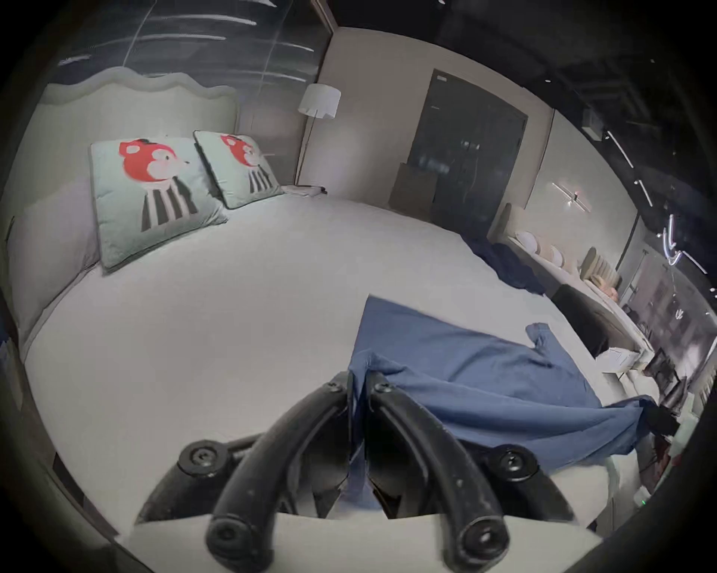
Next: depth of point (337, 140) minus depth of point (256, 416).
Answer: ~204.8 cm
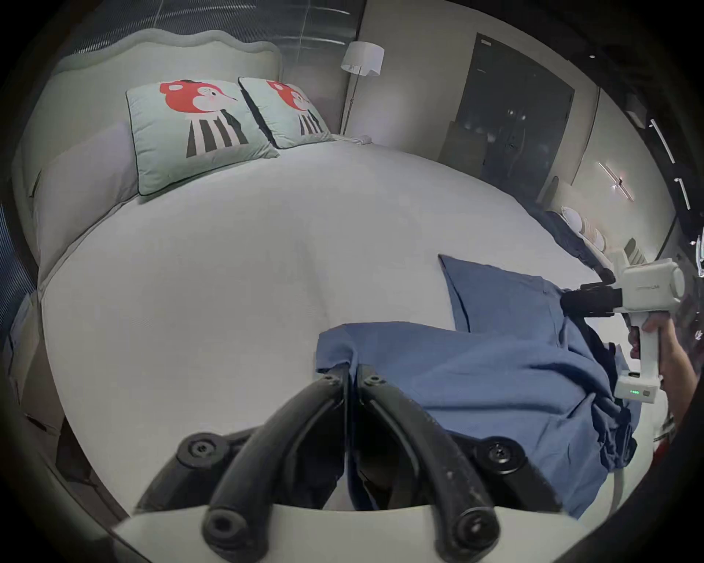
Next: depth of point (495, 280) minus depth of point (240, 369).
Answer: ~11.7 cm
